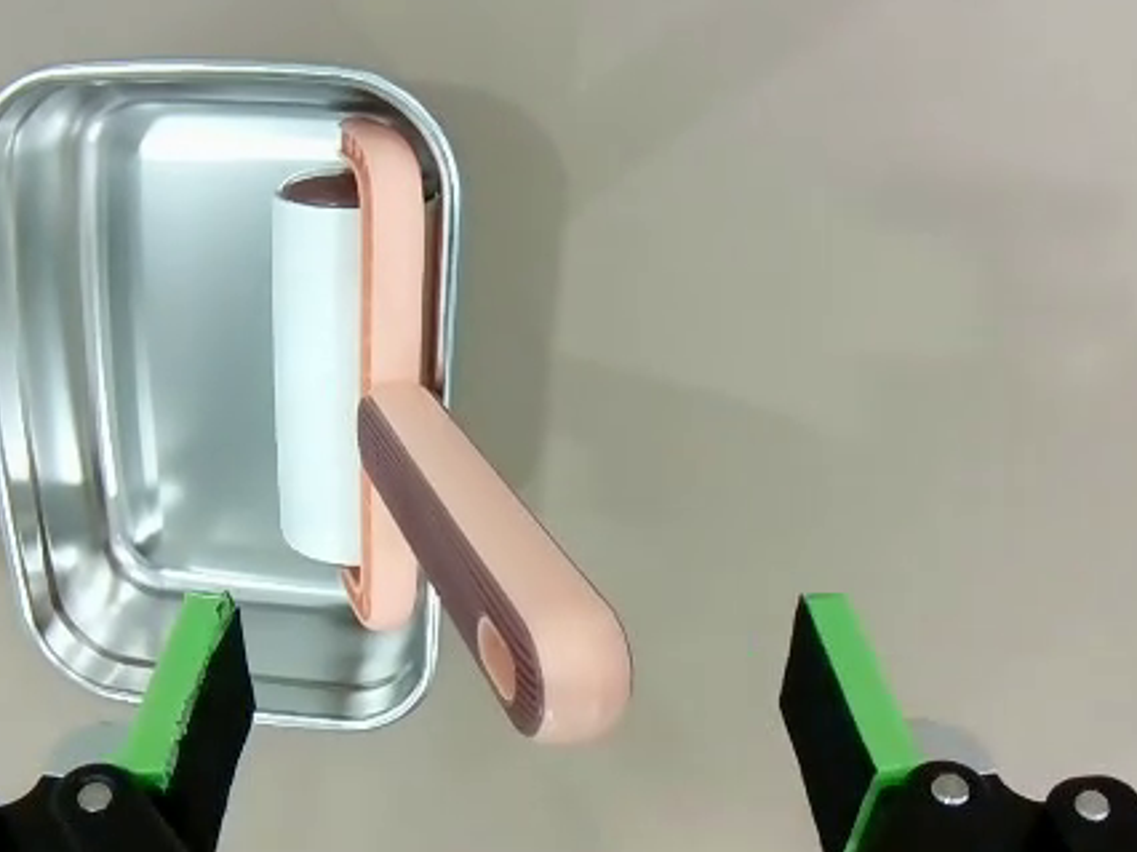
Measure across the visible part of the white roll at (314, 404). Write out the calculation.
True span: about 10.5 cm
Edge pixels: (314, 174), (314, 559)
Apparent span = 559 - 174 = 385 px
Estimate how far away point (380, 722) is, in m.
0.266
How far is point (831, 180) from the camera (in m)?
0.273
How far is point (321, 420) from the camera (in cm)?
24.5
